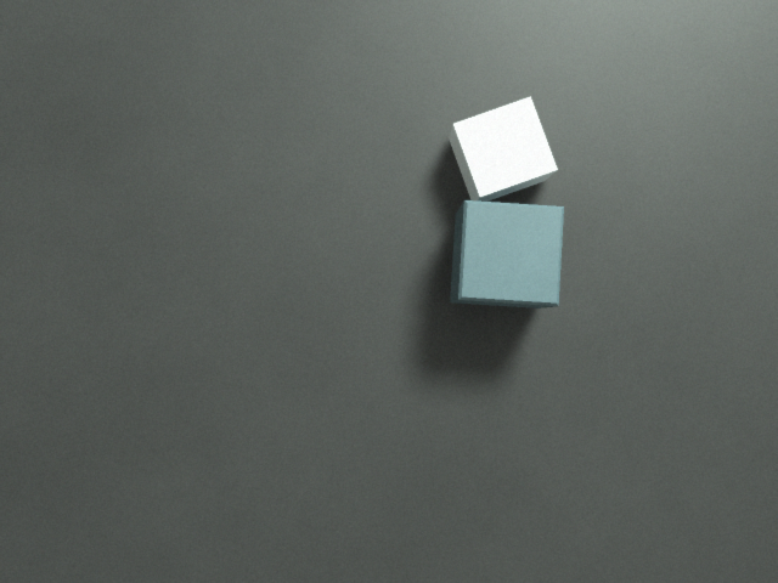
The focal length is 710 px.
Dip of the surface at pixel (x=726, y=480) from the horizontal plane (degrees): 0
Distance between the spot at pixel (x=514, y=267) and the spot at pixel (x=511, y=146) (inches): 2.0
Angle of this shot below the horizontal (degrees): 87
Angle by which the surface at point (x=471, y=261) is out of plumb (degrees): 90
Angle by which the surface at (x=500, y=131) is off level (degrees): 0
